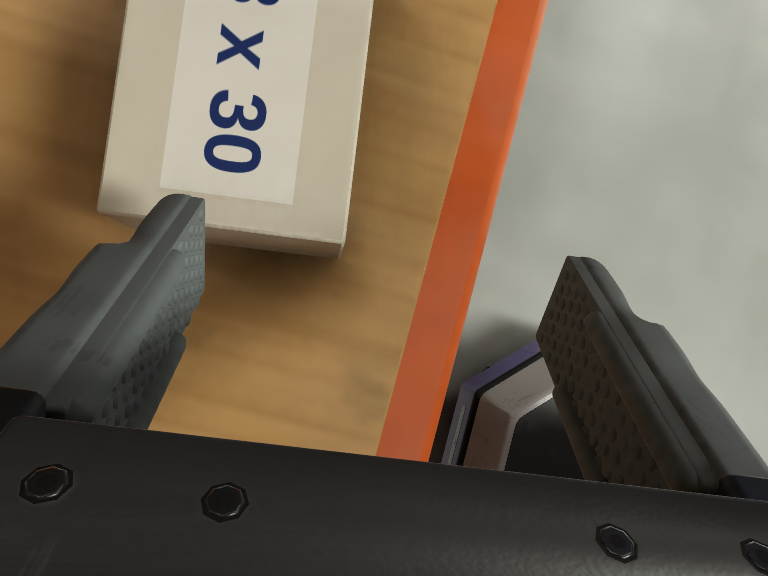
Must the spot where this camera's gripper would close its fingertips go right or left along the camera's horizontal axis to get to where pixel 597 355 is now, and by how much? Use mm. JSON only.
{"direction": "right", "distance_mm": 48}

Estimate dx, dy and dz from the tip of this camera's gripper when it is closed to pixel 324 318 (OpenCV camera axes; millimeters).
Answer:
(-23, 16, 70)

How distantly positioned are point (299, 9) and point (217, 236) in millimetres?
78

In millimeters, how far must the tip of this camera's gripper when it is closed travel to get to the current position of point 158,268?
61

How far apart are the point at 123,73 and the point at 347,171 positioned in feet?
0.24

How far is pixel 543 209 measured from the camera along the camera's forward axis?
4.034 feet

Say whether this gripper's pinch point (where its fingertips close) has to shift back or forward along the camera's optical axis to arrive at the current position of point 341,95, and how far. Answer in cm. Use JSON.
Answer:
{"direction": "forward", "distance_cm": 2.4}

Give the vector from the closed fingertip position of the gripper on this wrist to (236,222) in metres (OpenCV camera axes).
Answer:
(-0.045, -0.016, 0.019)

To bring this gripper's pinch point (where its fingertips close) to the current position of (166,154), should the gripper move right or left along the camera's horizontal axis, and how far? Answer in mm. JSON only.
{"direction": "left", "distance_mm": 66}

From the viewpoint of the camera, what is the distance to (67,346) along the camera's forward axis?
8.7cm

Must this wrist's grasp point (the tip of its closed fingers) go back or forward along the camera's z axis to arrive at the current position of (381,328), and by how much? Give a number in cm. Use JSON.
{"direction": "forward", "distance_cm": 7.2}

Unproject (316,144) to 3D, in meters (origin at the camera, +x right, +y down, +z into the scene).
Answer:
(-0.021, -0.045, 0.176)

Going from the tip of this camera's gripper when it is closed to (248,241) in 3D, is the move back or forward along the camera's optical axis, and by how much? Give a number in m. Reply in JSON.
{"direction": "forward", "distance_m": 0.045}

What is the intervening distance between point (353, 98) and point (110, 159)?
0.250 feet

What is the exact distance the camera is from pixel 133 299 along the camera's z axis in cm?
10.1

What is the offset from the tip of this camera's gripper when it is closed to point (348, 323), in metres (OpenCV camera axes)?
(-0.014, 0.019, 0.071)

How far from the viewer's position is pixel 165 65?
17.2cm

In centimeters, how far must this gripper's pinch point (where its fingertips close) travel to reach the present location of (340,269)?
7.3

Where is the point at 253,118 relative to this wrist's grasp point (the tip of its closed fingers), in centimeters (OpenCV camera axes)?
(-4.0, -4.8, 2.0)

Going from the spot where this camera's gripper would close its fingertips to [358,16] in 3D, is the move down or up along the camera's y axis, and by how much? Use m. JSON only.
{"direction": "up", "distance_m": 0.082}
